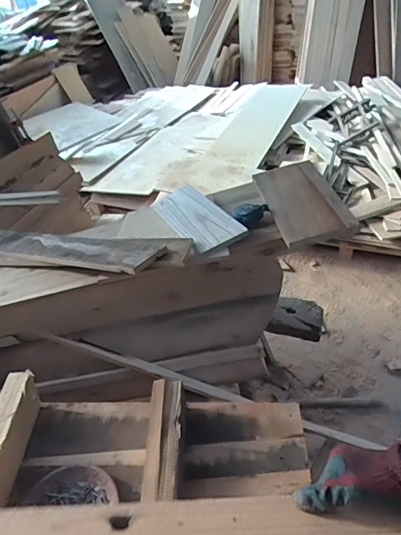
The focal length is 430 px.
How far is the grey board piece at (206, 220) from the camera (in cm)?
111.1
